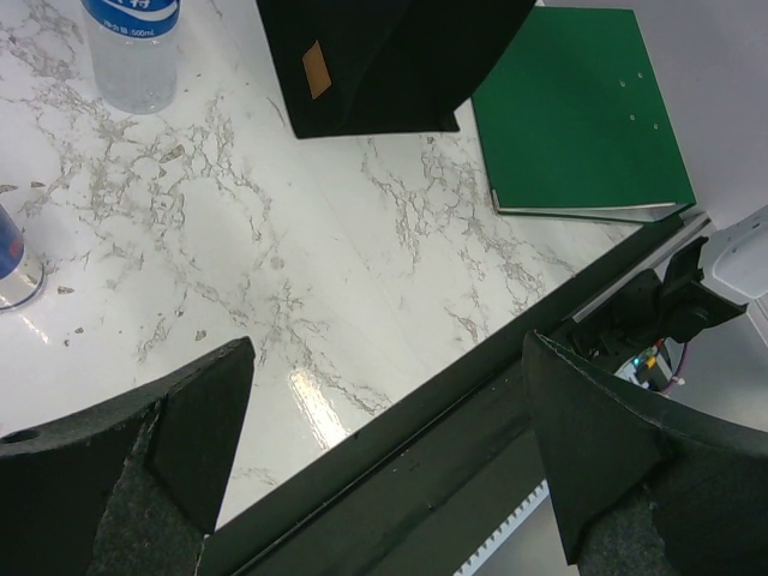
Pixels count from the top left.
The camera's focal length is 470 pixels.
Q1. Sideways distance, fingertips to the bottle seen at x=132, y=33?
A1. To line the gripper up with the bottle seen at x=132, y=33, it needs to move 0.184 metres to the left.

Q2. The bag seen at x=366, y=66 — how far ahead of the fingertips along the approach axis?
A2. Along the gripper's pointing direction, the bag lies ahead of the fingertips by 0.307 metres.

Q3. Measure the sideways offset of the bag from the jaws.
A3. The side offset from the fingertips to the bag works out to 0.018 metres to the left.

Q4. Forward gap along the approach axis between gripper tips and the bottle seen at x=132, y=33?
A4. Along the tool axis, the bottle seen at x=132, y=33 sits beyond the tool tip by 0.276 metres.

